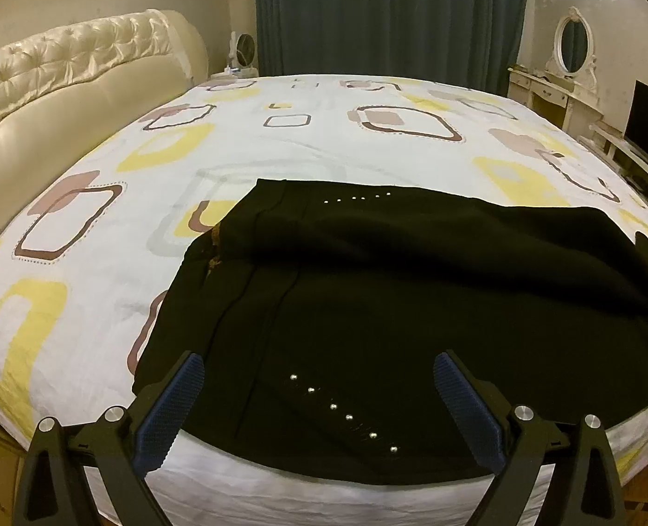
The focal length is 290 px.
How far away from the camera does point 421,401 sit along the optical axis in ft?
0.517

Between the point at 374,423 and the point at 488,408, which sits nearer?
the point at 488,408

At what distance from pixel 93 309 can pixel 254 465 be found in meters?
0.227

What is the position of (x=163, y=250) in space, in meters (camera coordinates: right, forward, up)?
(-0.181, 0.283, 0.015)

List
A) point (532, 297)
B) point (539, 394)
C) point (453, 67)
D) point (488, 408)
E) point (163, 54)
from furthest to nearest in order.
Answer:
1. point (453, 67)
2. point (163, 54)
3. point (532, 297)
4. point (539, 394)
5. point (488, 408)

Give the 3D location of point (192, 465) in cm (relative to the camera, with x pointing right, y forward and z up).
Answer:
(-8.3, 13.2, -12.9)

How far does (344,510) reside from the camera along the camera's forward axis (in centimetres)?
11.7

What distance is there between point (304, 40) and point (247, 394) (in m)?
3.015

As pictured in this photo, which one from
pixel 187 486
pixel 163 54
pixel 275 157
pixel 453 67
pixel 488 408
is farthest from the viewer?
pixel 453 67

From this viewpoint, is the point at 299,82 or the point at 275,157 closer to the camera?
the point at 275,157

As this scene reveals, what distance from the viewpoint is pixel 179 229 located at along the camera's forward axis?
0.311 metres

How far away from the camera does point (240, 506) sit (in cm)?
11.7

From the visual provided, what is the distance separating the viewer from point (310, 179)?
14.98 inches

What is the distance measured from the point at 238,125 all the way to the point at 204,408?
0.634m

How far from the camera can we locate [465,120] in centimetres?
66.6

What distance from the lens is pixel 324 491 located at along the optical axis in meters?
0.126

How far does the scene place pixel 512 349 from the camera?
0.593ft

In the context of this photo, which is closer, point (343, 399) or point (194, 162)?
point (343, 399)

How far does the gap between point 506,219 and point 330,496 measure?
0.329 metres

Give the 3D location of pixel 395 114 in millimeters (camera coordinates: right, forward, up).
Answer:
(185, 644, 385)

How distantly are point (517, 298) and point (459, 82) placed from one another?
10.161 ft

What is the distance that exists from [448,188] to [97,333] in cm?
46.0

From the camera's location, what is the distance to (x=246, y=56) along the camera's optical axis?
6.493 ft
